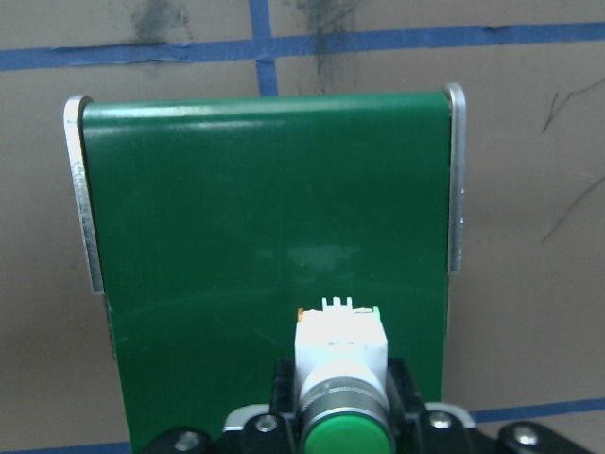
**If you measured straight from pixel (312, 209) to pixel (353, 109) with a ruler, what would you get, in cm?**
About 4.5 cm

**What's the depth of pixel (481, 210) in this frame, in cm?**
About 26.5 cm

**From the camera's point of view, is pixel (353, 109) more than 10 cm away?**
Yes

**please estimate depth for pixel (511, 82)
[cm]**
About 24.9 cm

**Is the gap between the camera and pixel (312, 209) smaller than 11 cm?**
No

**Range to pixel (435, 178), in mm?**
About 186 mm

